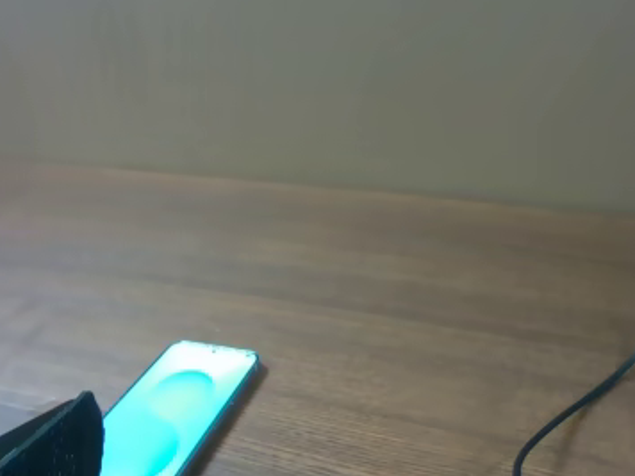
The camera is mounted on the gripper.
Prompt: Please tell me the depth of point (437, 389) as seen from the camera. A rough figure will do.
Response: About 14 inches

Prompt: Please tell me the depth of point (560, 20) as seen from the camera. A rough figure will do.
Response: About 20 inches

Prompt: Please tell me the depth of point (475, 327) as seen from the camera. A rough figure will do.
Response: About 16 inches

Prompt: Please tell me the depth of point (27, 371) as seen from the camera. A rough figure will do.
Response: About 16 inches

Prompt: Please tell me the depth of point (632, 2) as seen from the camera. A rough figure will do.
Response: About 19 inches

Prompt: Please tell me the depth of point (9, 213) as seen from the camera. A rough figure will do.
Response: About 26 inches

